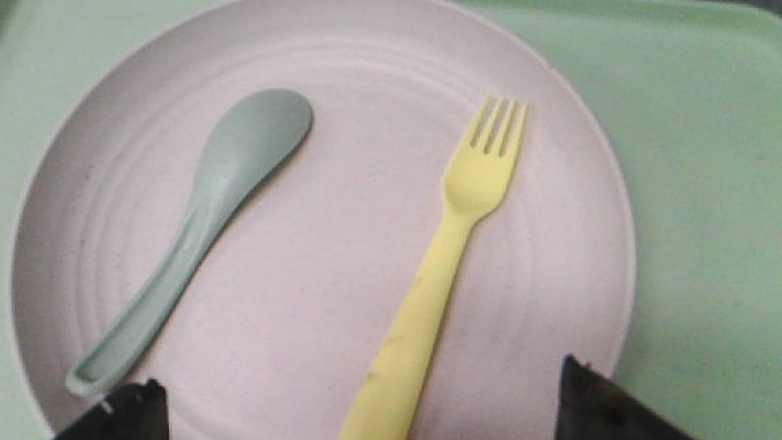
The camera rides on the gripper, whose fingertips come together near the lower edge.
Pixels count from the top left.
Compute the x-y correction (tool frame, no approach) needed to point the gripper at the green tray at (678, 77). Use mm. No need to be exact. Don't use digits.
Right: one hundred thirty-seven millimetres / up: thirty-seven millimetres.
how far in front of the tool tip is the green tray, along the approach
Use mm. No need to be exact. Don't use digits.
One hundred ninety-six millimetres.
